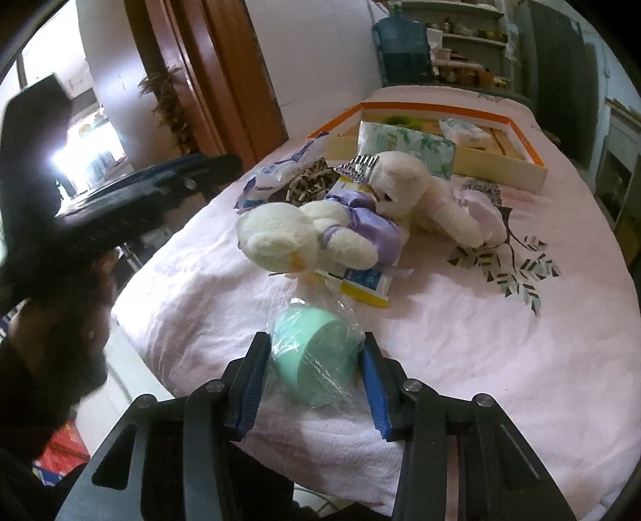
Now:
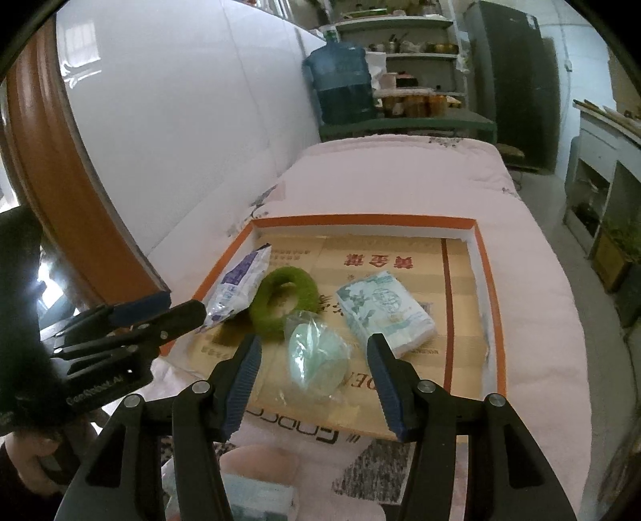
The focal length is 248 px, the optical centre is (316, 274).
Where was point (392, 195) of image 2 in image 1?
hidden
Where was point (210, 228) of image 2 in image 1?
[317, 116]
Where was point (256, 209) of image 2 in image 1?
hidden
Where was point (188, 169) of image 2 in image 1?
[307, 71]
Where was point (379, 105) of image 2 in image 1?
[435, 73]
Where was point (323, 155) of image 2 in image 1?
[396, 94]
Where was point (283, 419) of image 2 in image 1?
hidden
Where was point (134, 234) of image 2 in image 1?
[275, 92]
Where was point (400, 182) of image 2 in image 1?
hidden
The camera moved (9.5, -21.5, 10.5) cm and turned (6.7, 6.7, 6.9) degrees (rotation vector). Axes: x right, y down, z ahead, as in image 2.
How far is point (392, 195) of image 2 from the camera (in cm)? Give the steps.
In image 1: hidden, so can't triangulate
Estimated depth ~ 37.6 cm
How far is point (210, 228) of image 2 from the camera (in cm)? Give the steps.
In image 1: (317, 116)
Lens distortion: too large to triangulate
Estimated depth ~ 41.6 cm
